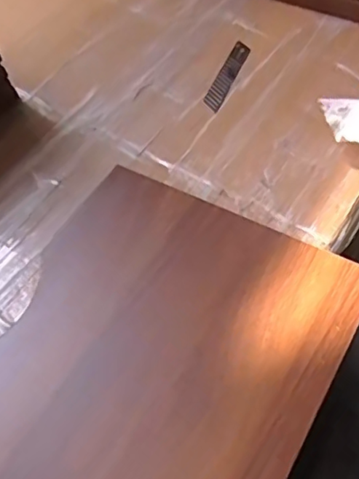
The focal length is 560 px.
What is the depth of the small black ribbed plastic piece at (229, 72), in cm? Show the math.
Edges: (245, 44), (209, 108)
True span ≈ 7.2 cm
Span in the image = sqrt((245 - 209)^2 + (108 - 44)^2) = 73 px
Distance = focal length * true span / span in the image = 560 * 7.2 / 73 = 55.2 cm
